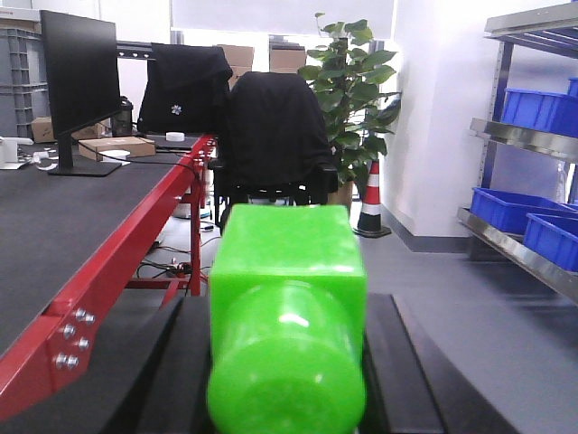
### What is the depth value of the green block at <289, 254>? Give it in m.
0.093 m

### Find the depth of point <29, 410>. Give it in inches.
2.9 in

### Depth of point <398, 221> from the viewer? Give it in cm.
310.1 cm

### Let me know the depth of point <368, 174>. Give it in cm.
310.2 cm

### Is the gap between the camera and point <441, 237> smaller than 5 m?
yes

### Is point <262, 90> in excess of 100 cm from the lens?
yes

